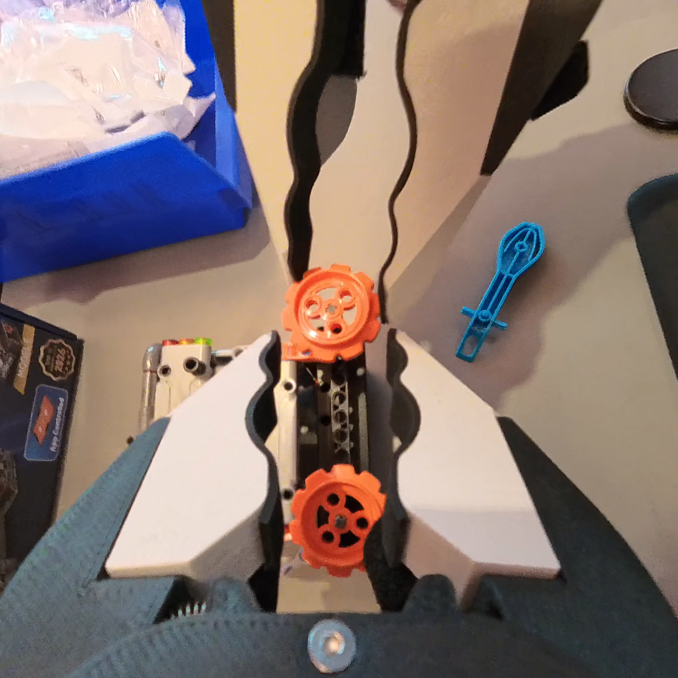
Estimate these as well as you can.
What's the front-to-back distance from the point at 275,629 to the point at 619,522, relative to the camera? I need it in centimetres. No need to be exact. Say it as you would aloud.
fifteen centimetres
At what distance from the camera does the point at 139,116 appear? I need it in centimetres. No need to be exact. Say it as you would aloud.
twenty-six centimetres
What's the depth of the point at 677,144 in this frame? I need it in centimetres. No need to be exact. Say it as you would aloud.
twenty-six centimetres
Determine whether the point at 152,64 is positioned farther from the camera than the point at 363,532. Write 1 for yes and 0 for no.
1
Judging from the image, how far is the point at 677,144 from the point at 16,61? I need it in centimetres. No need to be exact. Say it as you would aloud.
forty-four centimetres
